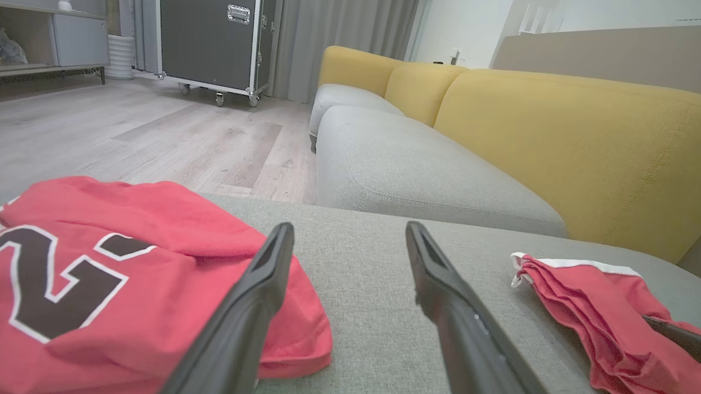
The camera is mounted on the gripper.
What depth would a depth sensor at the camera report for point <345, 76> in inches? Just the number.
103.1
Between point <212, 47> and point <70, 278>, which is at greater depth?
point <212, 47>
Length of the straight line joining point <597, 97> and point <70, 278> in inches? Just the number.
40.5
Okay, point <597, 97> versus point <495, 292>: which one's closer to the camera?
point <495, 292>
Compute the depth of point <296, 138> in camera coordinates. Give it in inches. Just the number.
78.6
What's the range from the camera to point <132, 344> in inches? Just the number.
4.4
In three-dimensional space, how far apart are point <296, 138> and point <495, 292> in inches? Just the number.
73.5
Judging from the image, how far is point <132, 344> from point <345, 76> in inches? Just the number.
108.5
